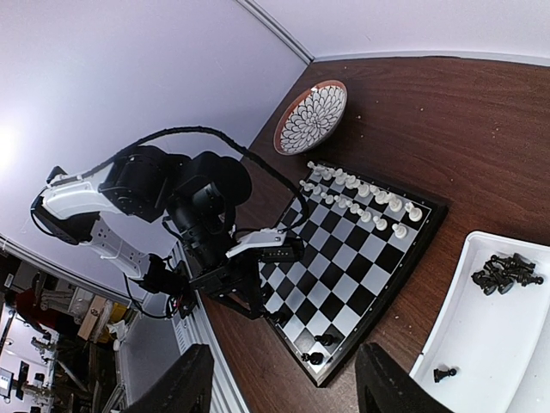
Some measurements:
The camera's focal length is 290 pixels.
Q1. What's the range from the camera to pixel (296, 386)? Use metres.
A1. It's roughly 0.361 metres from the lens.

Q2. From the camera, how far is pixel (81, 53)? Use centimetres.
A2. The camera is 58.4 centimetres from pixel (81, 53).

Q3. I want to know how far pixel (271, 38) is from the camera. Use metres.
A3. 0.812 metres.

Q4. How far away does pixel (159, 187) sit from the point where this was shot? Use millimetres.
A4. That's 326 millimetres.

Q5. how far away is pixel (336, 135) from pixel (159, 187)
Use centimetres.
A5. Approximately 37.1 centimetres.

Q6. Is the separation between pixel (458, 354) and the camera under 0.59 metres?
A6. Yes.

